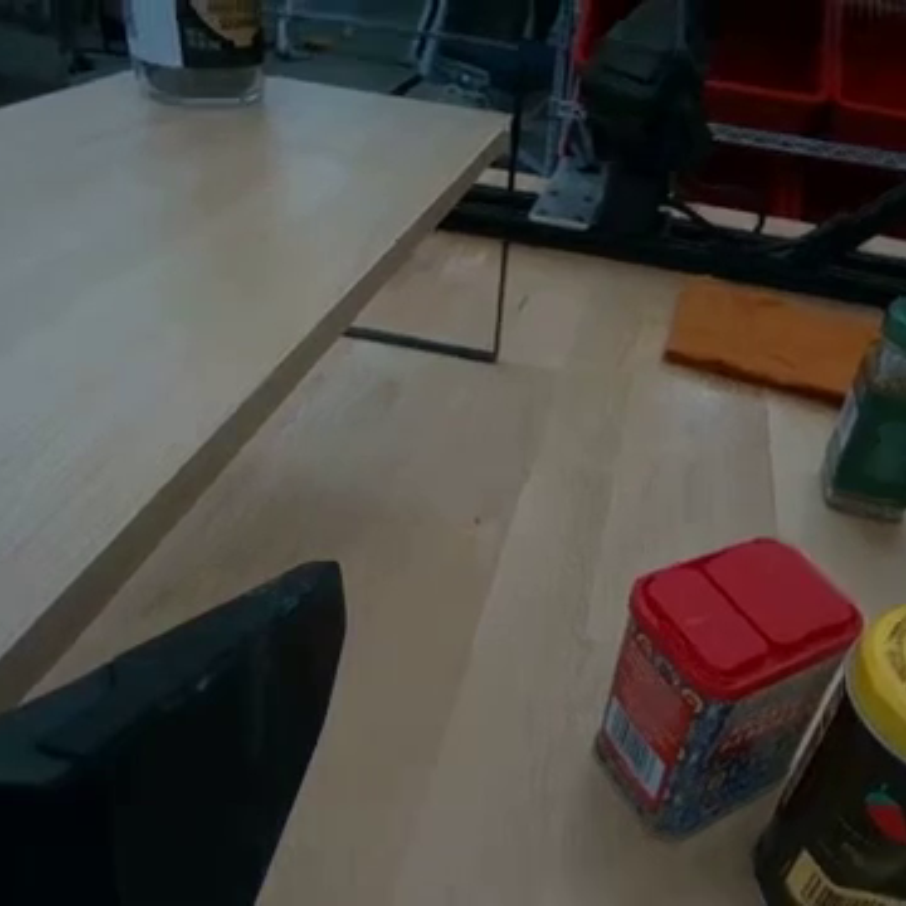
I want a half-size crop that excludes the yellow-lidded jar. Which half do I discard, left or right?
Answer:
Right.
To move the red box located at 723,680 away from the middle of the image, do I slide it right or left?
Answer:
Right.
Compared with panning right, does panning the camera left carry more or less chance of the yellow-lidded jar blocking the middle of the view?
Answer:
Less.
